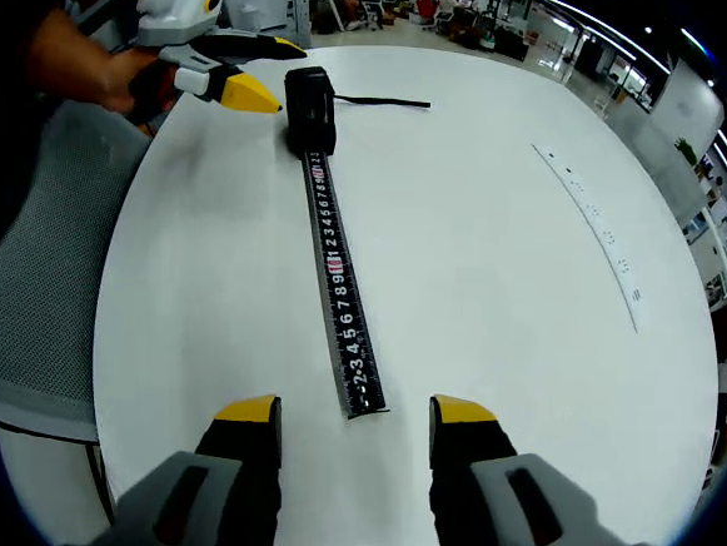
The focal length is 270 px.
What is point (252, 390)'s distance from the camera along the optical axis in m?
0.16

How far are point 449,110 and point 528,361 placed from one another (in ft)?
1.12

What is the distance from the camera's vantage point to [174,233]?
21.2 cm

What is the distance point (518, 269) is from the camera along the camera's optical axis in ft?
0.68

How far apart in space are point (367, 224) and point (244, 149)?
0.18 meters

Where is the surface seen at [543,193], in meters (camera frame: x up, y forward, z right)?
(0.096, 0.257, 0.219)

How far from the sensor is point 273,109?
16.5 centimetres

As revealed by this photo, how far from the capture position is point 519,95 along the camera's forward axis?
15.88 inches

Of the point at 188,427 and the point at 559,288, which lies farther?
the point at 559,288

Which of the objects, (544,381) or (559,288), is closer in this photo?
(544,381)

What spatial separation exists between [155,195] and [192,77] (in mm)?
164

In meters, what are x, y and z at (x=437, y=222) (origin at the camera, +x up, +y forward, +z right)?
(0.045, 0.225, 0.065)

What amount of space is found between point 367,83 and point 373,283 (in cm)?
35.5

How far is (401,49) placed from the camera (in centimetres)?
47.1

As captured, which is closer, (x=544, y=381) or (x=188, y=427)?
(x=188, y=427)

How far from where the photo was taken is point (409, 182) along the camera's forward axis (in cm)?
24.5

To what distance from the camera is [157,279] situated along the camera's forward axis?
189mm

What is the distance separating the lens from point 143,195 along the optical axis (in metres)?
0.24

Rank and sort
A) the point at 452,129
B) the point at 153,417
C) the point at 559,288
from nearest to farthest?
the point at 153,417 < the point at 559,288 < the point at 452,129

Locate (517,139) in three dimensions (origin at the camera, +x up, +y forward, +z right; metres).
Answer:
(0.196, 0.307, 0.228)

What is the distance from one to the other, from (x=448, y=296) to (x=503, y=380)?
7.9 cm

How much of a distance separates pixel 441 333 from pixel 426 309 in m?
0.02

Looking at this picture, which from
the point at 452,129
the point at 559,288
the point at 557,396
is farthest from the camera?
the point at 452,129
